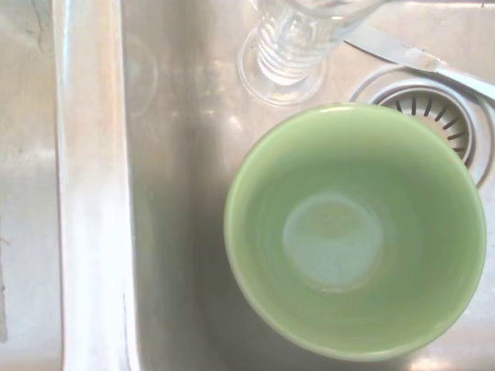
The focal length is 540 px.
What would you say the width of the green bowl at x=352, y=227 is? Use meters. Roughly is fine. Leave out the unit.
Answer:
0.16
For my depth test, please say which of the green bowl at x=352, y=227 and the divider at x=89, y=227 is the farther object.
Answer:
green bowl
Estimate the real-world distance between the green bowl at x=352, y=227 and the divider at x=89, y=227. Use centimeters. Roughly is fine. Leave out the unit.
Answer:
23
